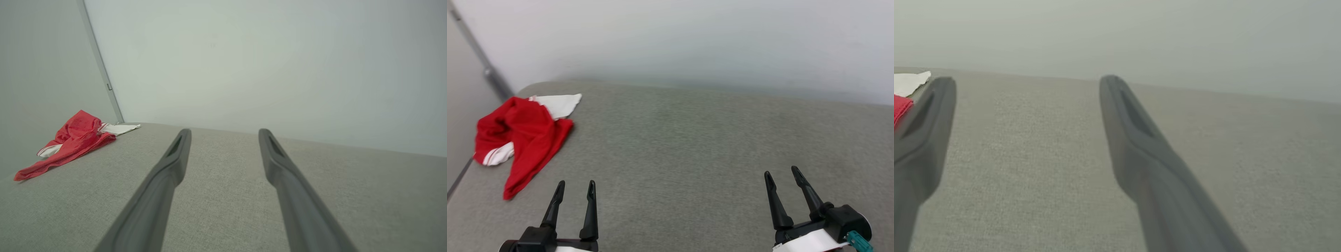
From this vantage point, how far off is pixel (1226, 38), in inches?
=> Pixel (1226, 38) has a depth from the camera of 28.7 inches.
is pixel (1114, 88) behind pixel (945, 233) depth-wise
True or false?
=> false
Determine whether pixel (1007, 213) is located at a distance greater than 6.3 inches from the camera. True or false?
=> true
